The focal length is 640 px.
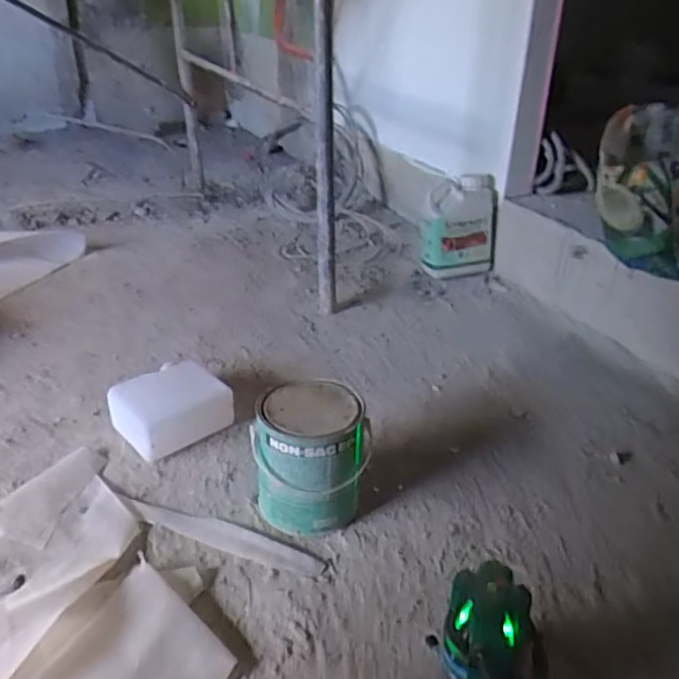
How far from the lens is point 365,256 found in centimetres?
210.3

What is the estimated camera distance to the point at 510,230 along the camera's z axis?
1.89 metres

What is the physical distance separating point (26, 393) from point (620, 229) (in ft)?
4.46

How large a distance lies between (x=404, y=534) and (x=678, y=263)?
918 millimetres

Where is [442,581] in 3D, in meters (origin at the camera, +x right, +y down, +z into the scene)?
(0.151, 0.355, 0.940)

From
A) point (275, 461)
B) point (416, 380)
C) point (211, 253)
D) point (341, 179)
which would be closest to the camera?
point (275, 461)

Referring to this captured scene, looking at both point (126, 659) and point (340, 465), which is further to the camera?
point (340, 465)

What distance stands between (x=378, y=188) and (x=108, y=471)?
1.75 metres

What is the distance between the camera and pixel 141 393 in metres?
1.20

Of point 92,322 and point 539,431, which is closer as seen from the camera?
point 539,431

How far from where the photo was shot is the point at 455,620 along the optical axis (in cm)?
71.3

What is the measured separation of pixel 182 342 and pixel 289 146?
5.191ft

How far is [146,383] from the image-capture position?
3.990 ft

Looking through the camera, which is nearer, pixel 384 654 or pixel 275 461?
pixel 384 654

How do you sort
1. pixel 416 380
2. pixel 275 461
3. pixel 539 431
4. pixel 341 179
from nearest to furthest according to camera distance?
1. pixel 275 461
2. pixel 539 431
3. pixel 416 380
4. pixel 341 179

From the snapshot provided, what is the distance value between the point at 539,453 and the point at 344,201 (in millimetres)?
1736

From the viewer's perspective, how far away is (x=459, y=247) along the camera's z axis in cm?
193.6

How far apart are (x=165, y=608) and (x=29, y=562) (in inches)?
9.67

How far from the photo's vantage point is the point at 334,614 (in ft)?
2.88

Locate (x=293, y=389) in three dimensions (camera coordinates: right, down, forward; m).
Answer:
(-0.074, 0.080, 1.026)

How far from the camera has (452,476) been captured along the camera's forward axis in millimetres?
1148

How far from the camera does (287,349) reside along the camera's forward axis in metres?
1.49

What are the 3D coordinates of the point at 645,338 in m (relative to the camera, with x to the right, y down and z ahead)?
(0.731, -0.001, 1.530)
